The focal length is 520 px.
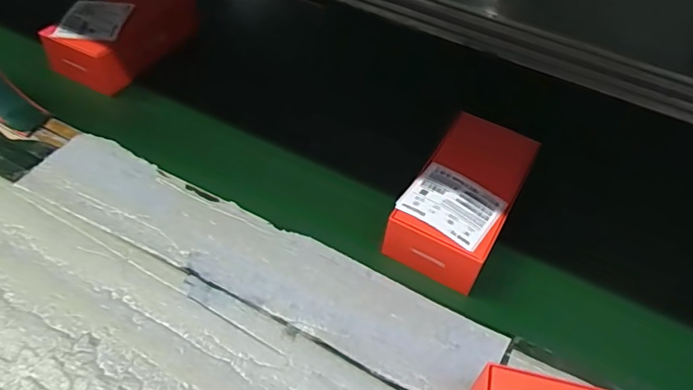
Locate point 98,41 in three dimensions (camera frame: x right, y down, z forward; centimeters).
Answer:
(-28.4, -17.5, 61.0)

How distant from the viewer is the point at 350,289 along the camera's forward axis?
0.467 meters

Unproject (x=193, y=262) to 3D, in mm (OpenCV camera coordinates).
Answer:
(-140, 63, 480)

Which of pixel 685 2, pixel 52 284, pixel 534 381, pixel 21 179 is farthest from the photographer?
pixel 685 2

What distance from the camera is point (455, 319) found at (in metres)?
0.451

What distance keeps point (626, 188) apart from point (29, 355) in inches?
32.24

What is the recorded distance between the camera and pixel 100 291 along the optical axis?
450mm

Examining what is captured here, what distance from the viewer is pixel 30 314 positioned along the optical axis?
430 mm

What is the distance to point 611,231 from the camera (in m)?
0.856

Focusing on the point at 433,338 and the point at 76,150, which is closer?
the point at 433,338

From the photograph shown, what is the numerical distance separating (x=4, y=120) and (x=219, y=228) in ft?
0.945

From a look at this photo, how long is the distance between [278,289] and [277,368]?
0.073 metres

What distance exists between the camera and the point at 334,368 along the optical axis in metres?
0.420

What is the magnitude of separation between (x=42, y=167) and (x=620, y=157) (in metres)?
0.782

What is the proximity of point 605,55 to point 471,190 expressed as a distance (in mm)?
462

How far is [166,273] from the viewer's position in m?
0.468

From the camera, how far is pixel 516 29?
0.842 m

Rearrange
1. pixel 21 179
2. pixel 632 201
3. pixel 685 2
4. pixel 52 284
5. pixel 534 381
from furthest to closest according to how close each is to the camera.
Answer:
pixel 685 2 → pixel 632 201 → pixel 21 179 → pixel 52 284 → pixel 534 381

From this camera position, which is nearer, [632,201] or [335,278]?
[335,278]

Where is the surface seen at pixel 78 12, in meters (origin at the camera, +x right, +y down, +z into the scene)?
(-0.327, -0.222, 0.653)

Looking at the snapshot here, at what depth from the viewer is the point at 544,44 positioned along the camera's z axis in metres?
0.812

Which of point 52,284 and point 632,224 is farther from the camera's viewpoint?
point 632,224

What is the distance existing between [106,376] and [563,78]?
700 millimetres
